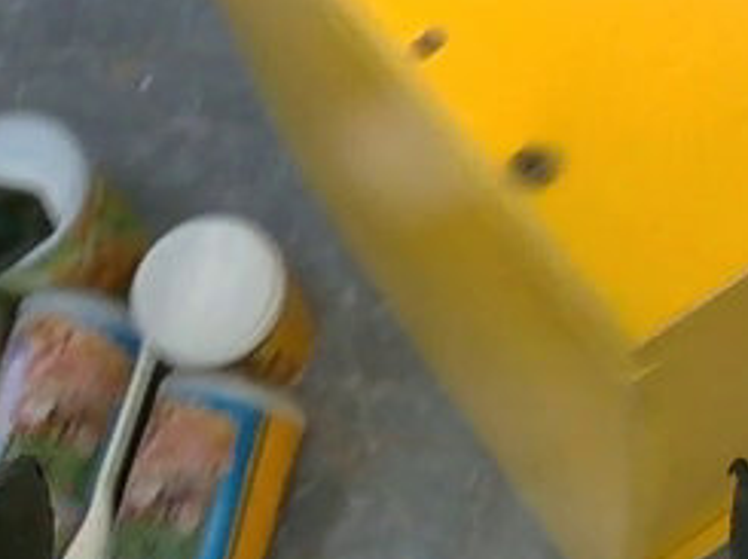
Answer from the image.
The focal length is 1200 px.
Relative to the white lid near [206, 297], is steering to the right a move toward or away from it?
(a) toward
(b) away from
(b) away from
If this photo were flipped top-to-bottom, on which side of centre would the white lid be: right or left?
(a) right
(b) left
(b) left
